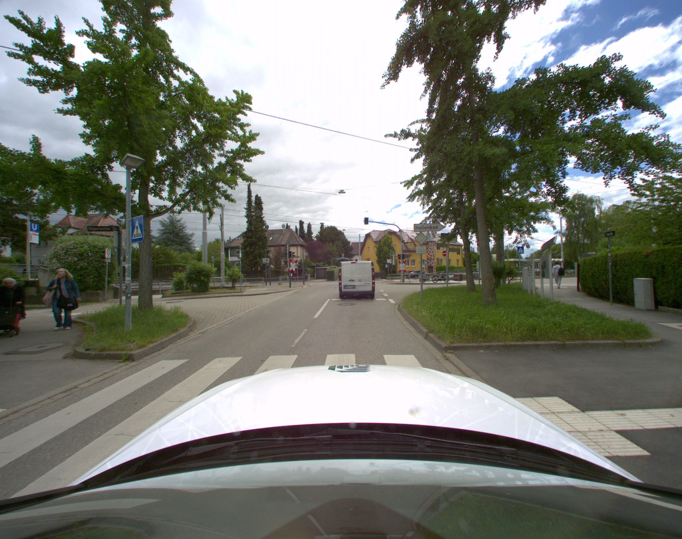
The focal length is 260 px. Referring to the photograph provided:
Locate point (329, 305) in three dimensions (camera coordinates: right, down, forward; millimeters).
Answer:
(-705, 1552, 10826)

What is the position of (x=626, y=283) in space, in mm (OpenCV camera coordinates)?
(10101, 563, 9177)

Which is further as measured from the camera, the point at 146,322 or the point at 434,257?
the point at 434,257

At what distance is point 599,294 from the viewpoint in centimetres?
1178

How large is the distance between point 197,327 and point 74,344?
2454 mm

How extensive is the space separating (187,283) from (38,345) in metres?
13.0

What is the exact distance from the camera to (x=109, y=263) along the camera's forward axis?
15.6 m

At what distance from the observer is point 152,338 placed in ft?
18.2

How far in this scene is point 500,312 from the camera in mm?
5393

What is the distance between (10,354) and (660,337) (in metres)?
12.4

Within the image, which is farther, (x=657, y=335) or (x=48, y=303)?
(x=48, y=303)

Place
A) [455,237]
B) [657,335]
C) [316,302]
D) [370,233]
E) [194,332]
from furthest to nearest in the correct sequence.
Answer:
1. [370,233]
2. [455,237]
3. [316,302]
4. [194,332]
5. [657,335]

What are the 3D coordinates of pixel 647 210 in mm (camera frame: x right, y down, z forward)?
(19659, -3686, 16633)

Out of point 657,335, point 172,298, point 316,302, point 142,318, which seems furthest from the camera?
point 172,298

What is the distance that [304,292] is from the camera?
17726 mm

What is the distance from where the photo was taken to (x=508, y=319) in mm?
5077

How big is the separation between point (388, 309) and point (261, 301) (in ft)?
23.7

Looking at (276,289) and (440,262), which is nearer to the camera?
(276,289)

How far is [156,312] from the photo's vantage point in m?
8.07

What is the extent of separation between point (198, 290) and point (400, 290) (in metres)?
14.2

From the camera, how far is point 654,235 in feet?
55.4

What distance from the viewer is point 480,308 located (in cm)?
641

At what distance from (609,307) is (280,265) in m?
43.9
